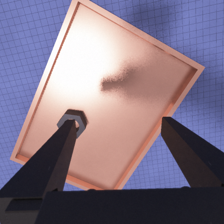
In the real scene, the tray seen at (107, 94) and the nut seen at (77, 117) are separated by 2.2 in, point to point.
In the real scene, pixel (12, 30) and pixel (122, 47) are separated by 6.1 in, point to point.
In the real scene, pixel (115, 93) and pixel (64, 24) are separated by 4.6 in, point to point.
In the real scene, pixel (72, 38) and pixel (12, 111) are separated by 5.9 in, point to point.
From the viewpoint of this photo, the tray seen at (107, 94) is 11.1 in away.
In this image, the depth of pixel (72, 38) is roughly 10.0 in.
